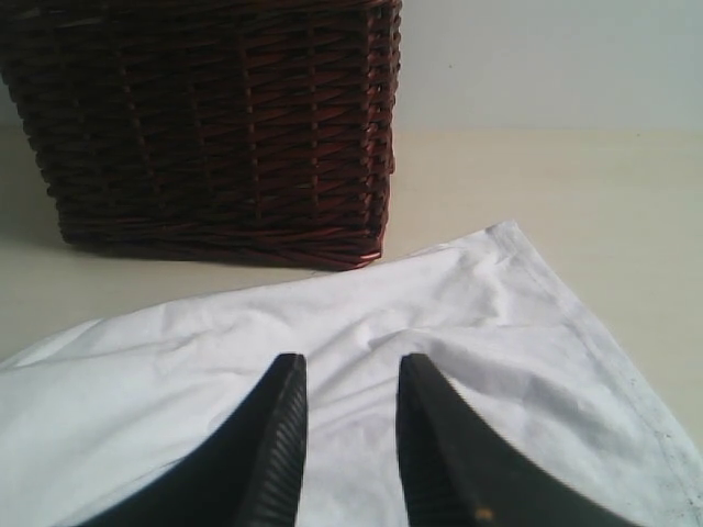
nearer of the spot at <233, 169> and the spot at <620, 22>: The spot at <233, 169>.
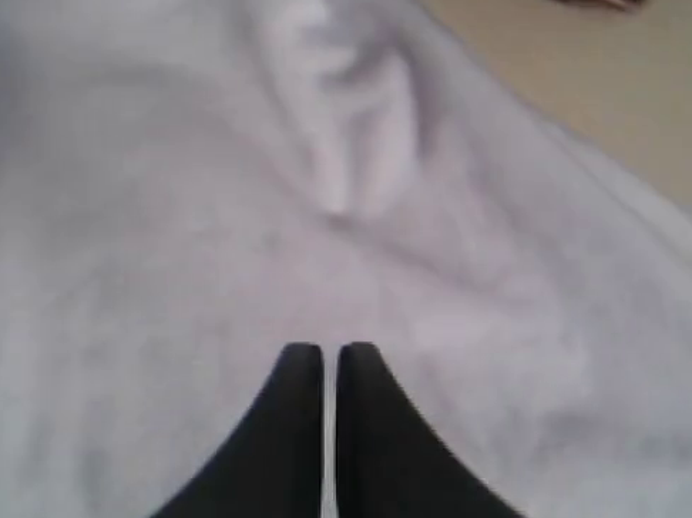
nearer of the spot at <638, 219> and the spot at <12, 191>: The spot at <12, 191>.
